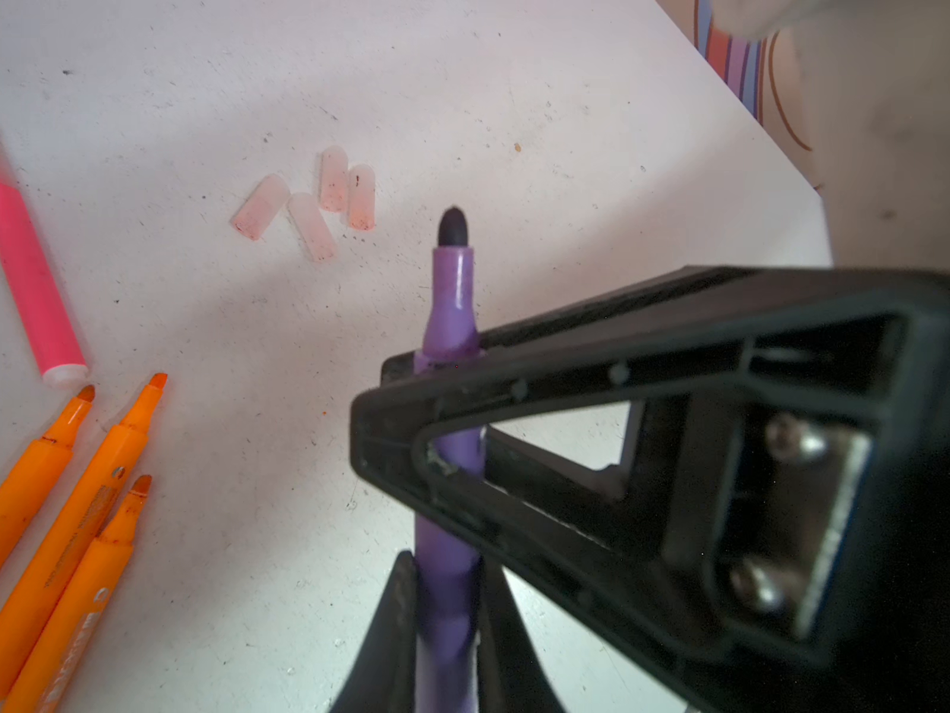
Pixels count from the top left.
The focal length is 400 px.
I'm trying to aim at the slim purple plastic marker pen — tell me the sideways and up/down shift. Shift 0.1 inches right and 0.6 inches up.
